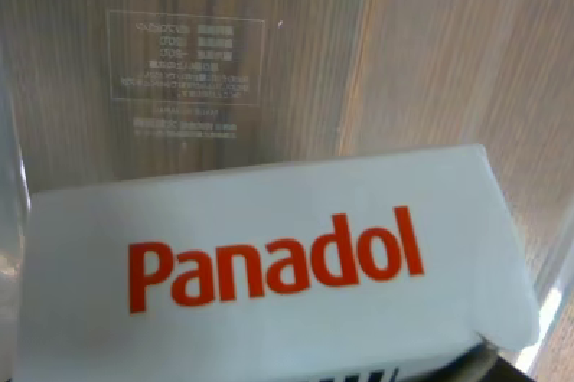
If the gripper moves 40 mm in the direction it points, is it still short of the container near (449, 5), or not?
Yep.

Does the container near (449, 5) appear on the left or right relative to the tool tip?
Right.

Vertical offset of the container near (449, 5) w.r.t. gripper axis, gripper frame.
41 mm up.

